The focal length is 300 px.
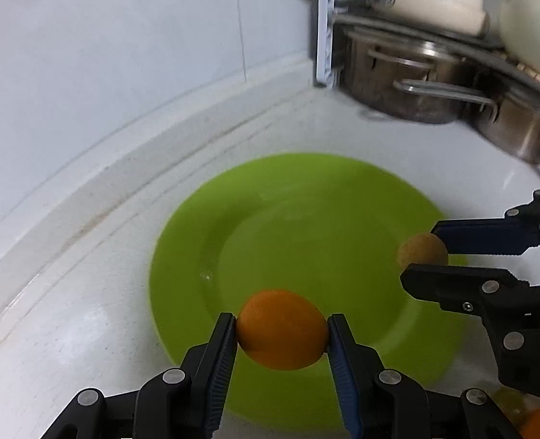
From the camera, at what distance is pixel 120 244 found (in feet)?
0.775

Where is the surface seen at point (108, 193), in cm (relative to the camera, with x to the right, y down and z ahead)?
(-15.6, -2.8, 25.7)

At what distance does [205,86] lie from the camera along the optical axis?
30.7cm

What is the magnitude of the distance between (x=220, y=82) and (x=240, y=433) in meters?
0.337

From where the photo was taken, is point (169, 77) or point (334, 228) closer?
point (334, 228)

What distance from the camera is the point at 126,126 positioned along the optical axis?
257mm

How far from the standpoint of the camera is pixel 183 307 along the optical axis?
174mm

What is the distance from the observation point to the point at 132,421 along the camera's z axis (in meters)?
0.060

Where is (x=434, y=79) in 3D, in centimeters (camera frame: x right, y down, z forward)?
(19.7, -17.7, 29.3)

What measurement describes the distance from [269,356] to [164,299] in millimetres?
100

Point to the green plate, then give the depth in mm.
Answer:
(309,228), 228 mm

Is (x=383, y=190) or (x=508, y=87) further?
(x=508, y=87)

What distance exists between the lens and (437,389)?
0.452 feet

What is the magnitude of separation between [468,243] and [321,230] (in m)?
0.117

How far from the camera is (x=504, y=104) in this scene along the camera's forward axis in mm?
280

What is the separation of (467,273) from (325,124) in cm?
28.9

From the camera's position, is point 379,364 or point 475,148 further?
point 475,148

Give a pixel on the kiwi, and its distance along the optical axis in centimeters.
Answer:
[422,249], 12.9 centimeters

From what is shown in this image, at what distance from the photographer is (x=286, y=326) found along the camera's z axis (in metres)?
0.103
